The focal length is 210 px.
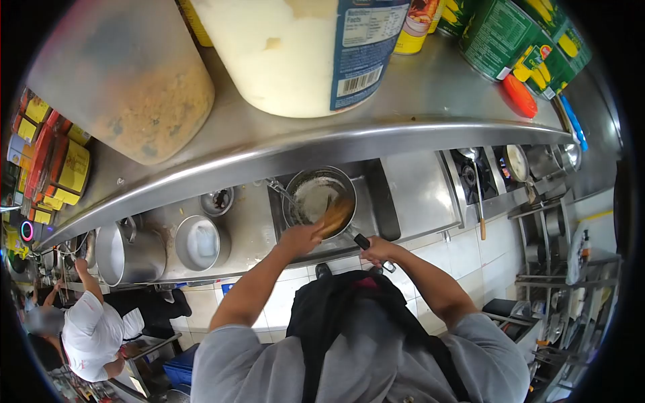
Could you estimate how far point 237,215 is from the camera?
72.9cm

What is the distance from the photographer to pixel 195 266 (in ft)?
2.097

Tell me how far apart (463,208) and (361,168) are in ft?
1.754

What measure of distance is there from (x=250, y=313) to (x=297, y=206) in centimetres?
48.1

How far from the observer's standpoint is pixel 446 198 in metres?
0.726

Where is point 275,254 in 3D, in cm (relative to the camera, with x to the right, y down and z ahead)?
(-10.4, 12.4, 52.5)

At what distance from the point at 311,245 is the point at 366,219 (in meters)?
0.474

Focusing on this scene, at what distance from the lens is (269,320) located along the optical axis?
1344 millimetres

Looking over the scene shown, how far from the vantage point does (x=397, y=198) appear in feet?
2.432

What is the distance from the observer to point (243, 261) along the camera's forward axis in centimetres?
70.7

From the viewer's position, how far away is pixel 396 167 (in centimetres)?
75.3

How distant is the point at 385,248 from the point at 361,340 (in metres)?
0.326

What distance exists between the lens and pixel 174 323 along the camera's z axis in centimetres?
124.0

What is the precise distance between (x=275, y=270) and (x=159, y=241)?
60.3 centimetres

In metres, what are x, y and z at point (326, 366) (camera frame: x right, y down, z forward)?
(0.015, 0.205, 0.207)

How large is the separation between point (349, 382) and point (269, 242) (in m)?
0.589

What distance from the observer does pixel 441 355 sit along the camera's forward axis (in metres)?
0.192

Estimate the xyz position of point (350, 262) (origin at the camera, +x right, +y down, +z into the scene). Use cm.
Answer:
(25.0, 39.1, 139.8)
